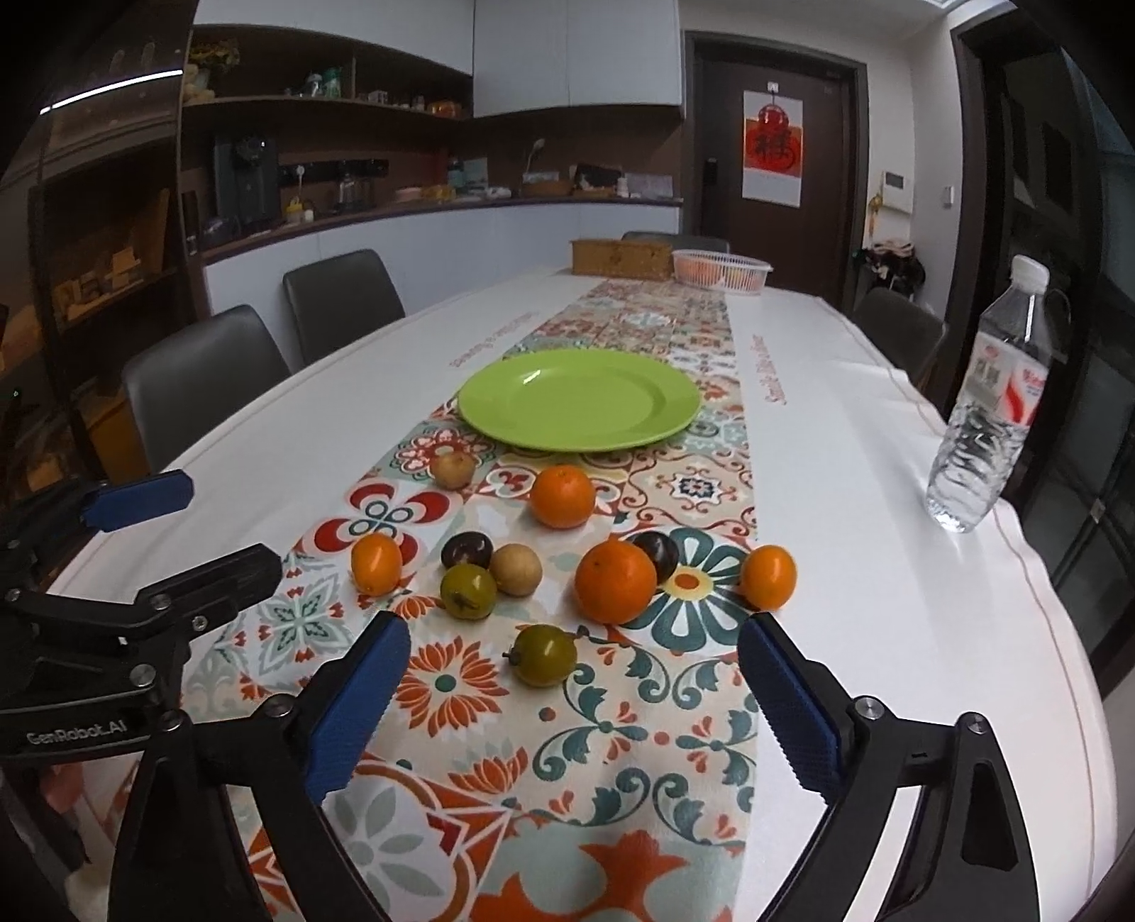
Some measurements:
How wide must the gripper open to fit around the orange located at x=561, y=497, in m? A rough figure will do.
0.04m or so.

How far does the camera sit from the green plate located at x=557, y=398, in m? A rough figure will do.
Its depth is about 0.41m.

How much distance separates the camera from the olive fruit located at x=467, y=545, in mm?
The depth is 225mm.

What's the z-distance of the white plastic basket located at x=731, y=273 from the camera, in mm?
Roughly 931mm from the viewpoint.

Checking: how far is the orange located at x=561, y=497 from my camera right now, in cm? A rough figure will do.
The camera is 25cm from the orange located at x=561, y=497.

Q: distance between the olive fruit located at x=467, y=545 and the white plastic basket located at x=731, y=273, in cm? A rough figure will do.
Somewhere around 100cm.

